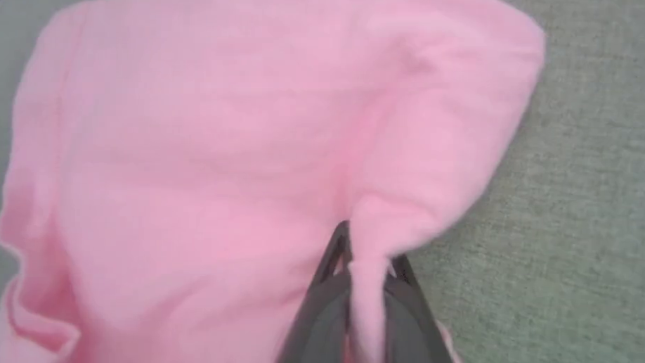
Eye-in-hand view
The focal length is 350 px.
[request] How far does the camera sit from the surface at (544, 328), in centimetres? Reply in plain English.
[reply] Depth: 8.9 centimetres.
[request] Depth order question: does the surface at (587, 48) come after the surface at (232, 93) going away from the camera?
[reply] No
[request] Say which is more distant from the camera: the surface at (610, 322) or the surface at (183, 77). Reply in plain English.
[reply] The more distant is the surface at (183, 77).
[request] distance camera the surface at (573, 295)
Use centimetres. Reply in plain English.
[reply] The surface at (573, 295) sits about 8.8 centimetres away.
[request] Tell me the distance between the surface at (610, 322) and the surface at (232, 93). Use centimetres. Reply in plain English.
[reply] Roughly 14.0 centimetres.
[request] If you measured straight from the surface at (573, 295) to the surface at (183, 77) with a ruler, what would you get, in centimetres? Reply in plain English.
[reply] That's roughly 15.6 centimetres.
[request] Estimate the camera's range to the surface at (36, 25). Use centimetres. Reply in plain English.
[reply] The surface at (36, 25) sits about 31.0 centimetres away.
